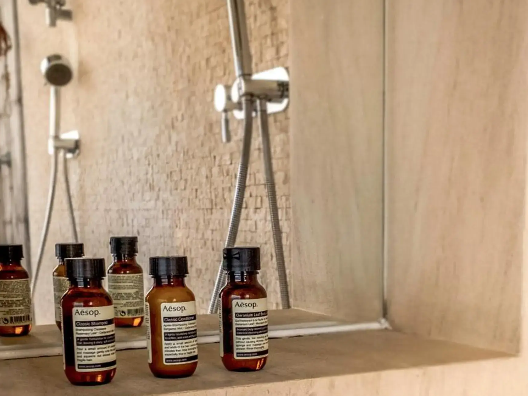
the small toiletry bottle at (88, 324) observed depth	659 millimetres.
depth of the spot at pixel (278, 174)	933 millimetres.
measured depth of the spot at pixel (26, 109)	864 millimetres.
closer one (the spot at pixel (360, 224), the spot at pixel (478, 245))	The spot at pixel (478, 245).
